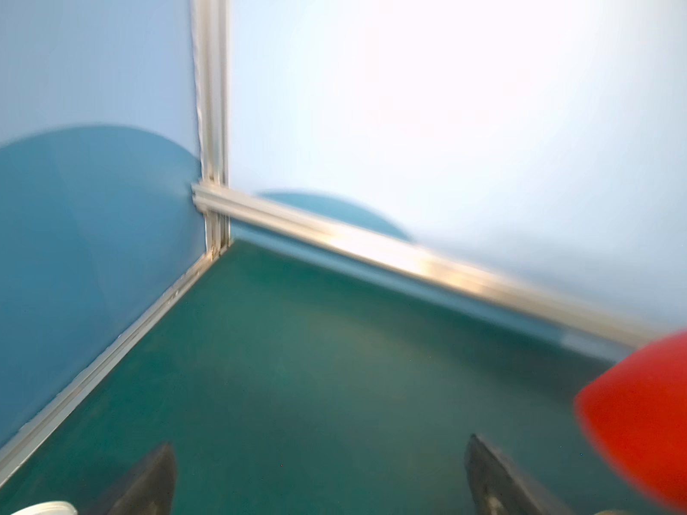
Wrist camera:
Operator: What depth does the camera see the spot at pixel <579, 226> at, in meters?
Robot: 0.440 meters.
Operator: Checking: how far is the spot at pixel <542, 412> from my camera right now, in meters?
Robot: 0.384 meters.
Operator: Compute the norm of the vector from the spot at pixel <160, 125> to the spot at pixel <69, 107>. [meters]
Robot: 0.111 meters.
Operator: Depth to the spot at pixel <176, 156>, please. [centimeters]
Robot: 40.2 centimeters.
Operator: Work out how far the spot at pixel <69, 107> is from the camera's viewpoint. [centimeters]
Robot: 25.8 centimeters.
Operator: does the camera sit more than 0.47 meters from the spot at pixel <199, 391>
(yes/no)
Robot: No.
